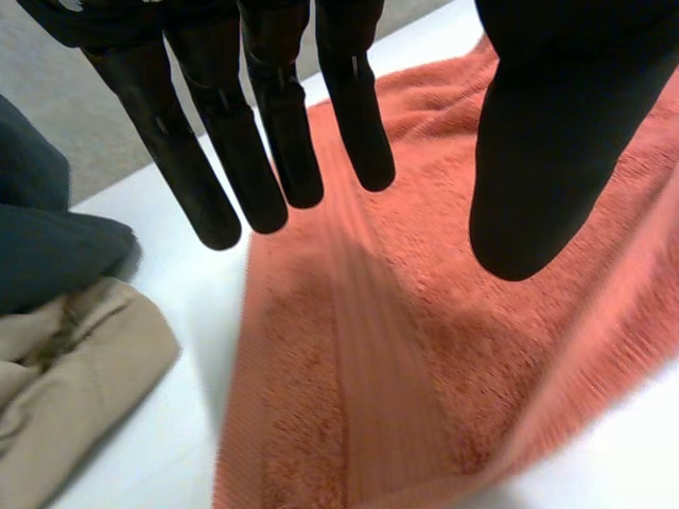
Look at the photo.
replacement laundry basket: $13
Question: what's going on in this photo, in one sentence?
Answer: black gripper fingers reach over a reddish-orange towel on a white table, with a beige cloth and something dark off to the left.

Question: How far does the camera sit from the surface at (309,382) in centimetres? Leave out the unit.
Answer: 15.3

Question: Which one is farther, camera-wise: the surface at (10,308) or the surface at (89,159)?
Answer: surface at (89,159)

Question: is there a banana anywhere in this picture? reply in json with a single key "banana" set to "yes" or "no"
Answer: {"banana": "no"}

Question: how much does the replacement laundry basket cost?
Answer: $13

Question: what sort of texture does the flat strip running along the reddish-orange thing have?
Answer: ribbed, with lengthwise lines

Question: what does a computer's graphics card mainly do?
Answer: renders images for the display

